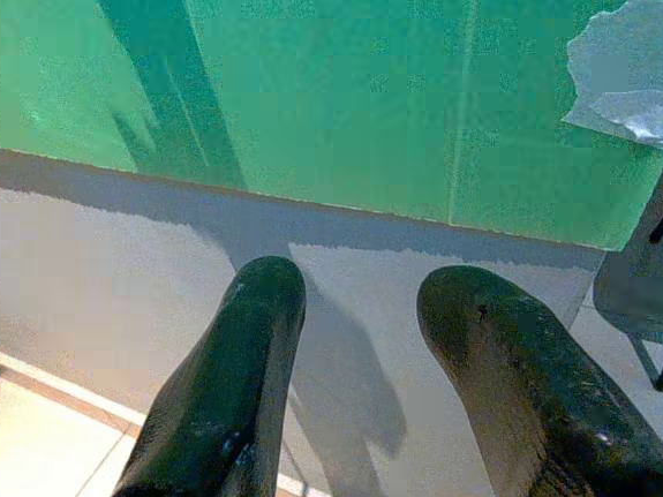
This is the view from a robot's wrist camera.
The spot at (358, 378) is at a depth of 38.9cm.
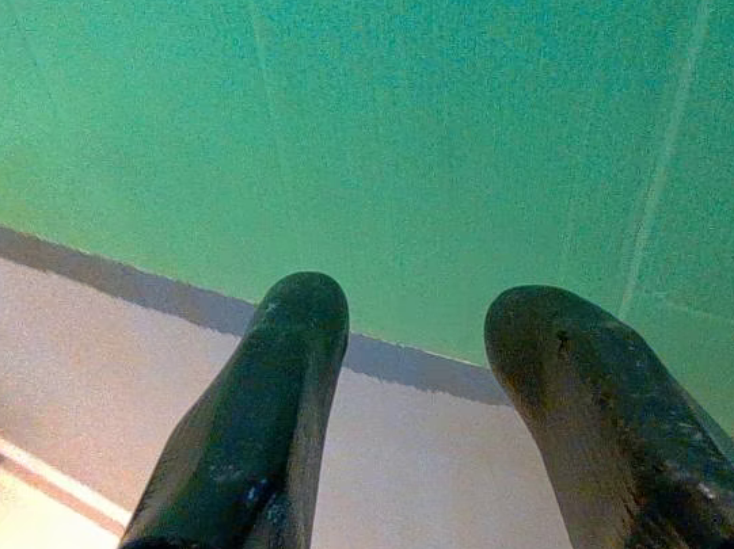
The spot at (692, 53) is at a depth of 12.6cm.
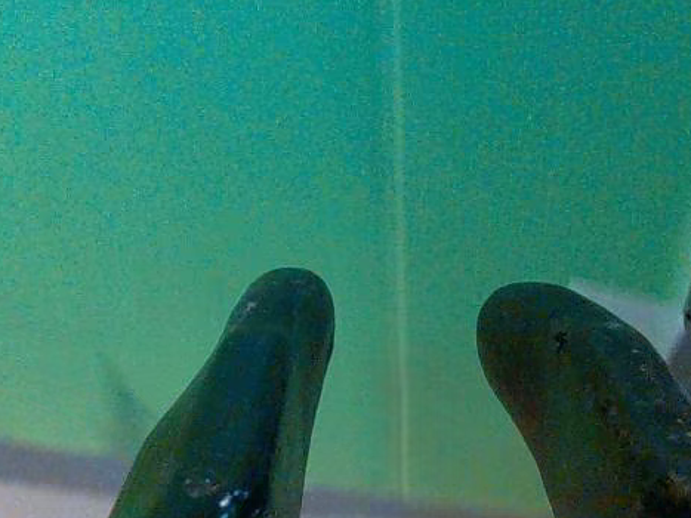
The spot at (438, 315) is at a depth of 18.4cm.
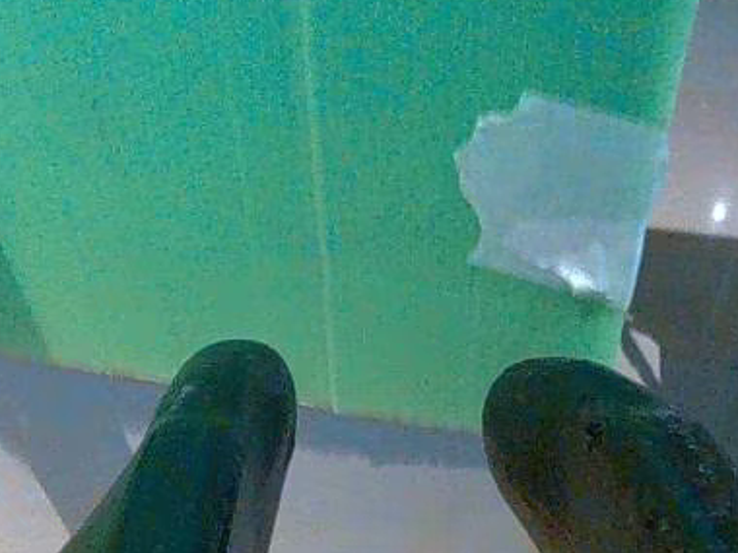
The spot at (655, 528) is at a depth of 6.4cm.
